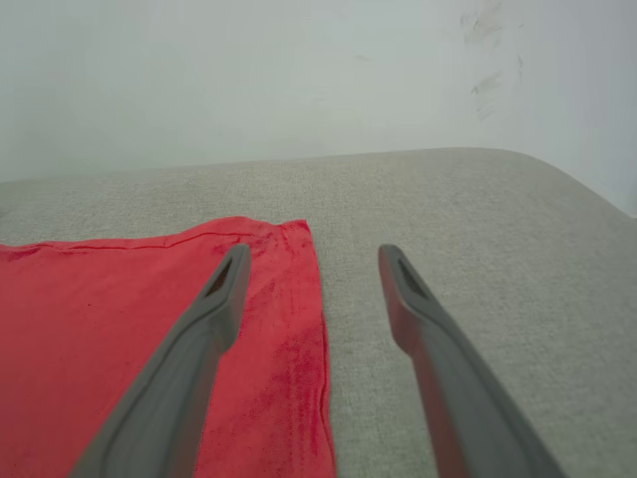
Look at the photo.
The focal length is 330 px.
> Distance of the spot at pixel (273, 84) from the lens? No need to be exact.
49cm
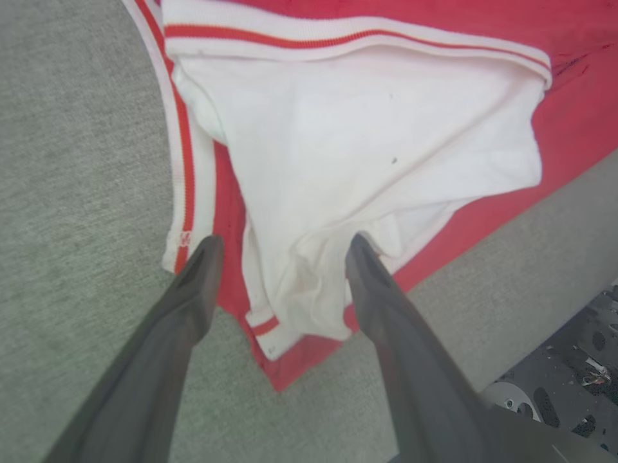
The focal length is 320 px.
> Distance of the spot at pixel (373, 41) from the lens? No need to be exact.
12cm
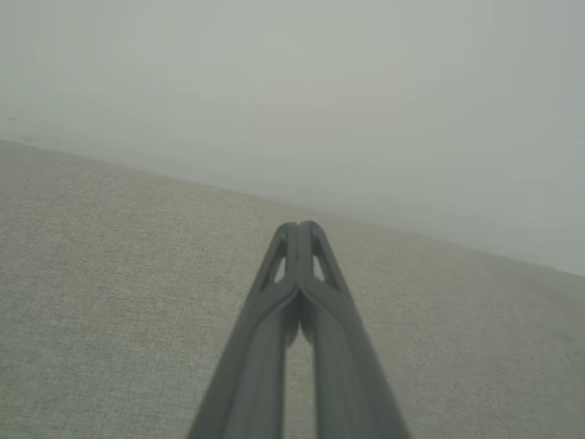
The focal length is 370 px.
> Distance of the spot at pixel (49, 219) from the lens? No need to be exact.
30cm
